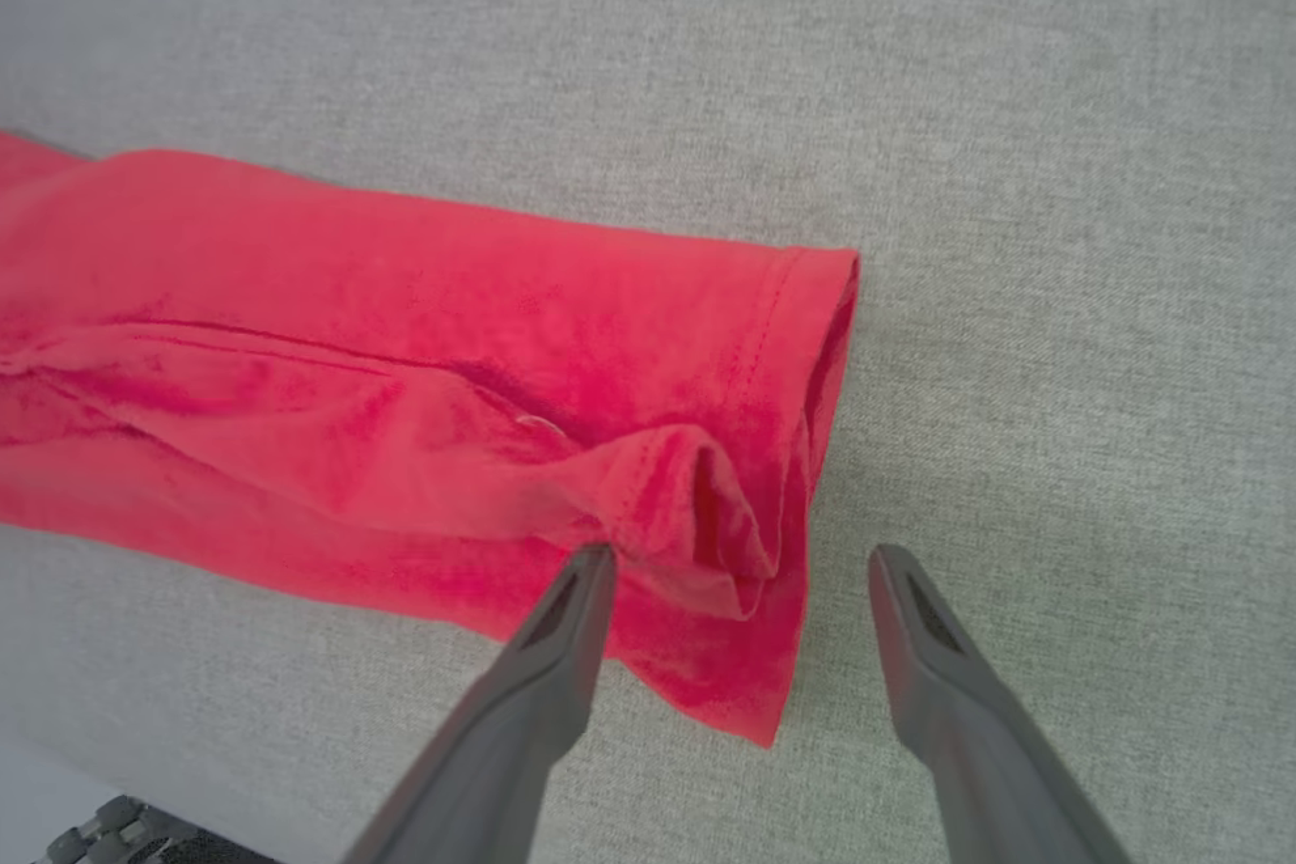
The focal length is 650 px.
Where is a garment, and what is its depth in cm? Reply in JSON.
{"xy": [356, 346], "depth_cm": 17.1}
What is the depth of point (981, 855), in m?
0.067
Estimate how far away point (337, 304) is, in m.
0.172
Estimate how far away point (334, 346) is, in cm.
17.2
